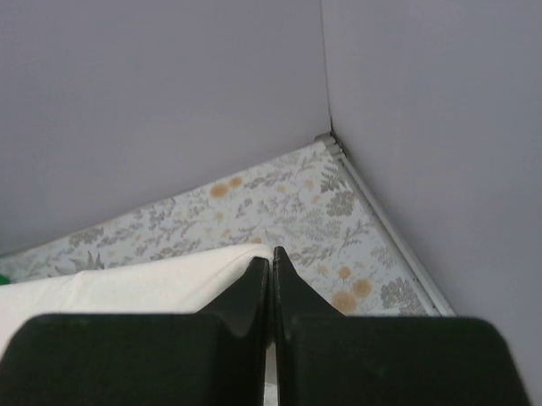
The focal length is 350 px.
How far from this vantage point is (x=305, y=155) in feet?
2.519

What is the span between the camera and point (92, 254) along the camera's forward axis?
2.369 ft

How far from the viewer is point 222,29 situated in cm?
56.6

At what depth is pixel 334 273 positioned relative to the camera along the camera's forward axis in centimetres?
59.0

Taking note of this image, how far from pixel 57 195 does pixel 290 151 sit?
49.4 cm

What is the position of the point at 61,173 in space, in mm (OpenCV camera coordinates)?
(-400, -57, 668)

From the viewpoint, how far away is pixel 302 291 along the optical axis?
9.4cm

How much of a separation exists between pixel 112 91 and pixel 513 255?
2.013ft

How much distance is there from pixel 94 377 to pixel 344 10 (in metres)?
0.576

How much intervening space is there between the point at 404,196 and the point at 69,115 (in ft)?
1.884

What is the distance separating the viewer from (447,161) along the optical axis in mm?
407

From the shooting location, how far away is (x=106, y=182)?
71.6cm

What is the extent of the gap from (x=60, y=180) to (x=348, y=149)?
0.584 metres

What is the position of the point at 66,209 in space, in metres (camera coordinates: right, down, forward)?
(-0.430, 0.014, 0.735)

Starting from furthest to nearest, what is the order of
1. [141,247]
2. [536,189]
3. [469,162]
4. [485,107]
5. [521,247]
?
[141,247], [469,162], [521,247], [485,107], [536,189]

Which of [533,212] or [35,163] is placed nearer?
[533,212]

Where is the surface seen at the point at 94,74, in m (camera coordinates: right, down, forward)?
(-0.280, -0.204, 0.557)

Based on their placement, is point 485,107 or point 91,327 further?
point 485,107

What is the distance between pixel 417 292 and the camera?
0.544m

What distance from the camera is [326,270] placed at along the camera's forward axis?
59.7 cm

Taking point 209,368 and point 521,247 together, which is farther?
point 521,247

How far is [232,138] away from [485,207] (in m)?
0.494

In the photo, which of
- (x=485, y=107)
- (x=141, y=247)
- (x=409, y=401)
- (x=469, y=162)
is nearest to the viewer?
(x=409, y=401)
